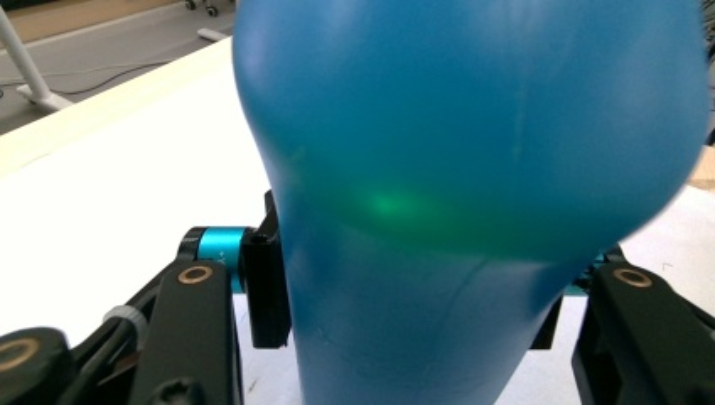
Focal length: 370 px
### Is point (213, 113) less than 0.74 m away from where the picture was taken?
Yes.

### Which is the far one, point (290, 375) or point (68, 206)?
point (68, 206)

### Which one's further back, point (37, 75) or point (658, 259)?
point (37, 75)

